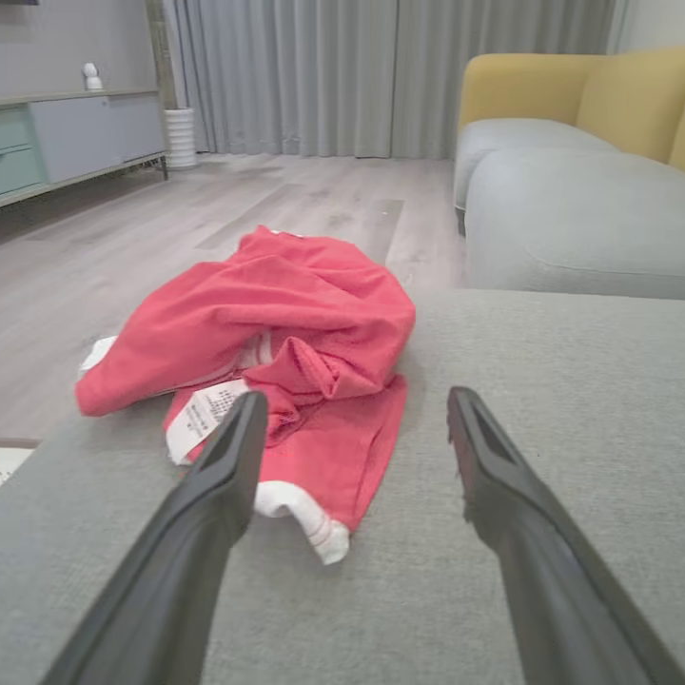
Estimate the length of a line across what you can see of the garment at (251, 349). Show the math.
Physical size ≈ 19.1 cm
Endpoints: (156, 291), (395, 438)
Apparent size = sqrt((395 - 156)^2 + (438 - 291)^2) = 281 px
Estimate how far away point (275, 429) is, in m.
0.275
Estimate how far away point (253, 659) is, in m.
0.187
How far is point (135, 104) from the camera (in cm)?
244.7
